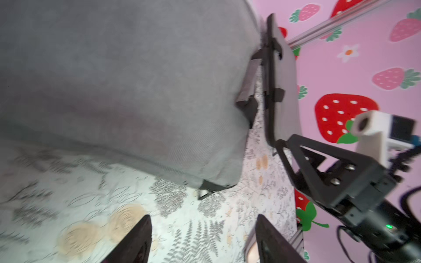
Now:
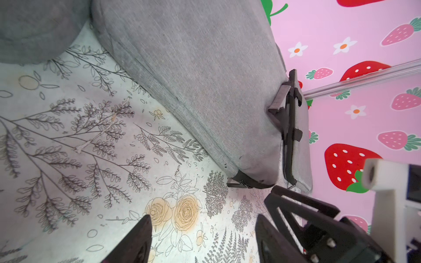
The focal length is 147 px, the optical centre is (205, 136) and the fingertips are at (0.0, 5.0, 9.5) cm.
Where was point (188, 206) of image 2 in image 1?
[129, 216]
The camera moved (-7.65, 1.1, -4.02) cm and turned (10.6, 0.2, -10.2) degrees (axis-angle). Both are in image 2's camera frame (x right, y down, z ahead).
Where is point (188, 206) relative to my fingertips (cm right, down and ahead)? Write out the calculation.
Match in image 1: (129, 216)
Lens distortion: small
Corrected for the turn = (129, 216) rotated by (-10.6, -0.2, 10.2) degrees = (102, 238)
Shift in x = 102 - 188 = -86 px
Pixels from centre = 102 - 205 = -103 px
Depth = (focal length * move right - pixels from centre * move ahead) / shift = (147 * (-7.65) - (-103) * (-4.02)) / (-86) = (-1124.55 - 414.06) / (-86) = -1538.61 / (-86) = 17.9 cm
Right of the camera ~ -2.0 cm
Down from the camera ~ 8.0 cm
From the fingertips = (right, down, depth) - fingertips = (-2.0, 8.0, 17.9) - (0.0, 5.0, 9.5) = (-2.0, 3.0, 8.4) cm
Would the fingertips close on that exact spot? no
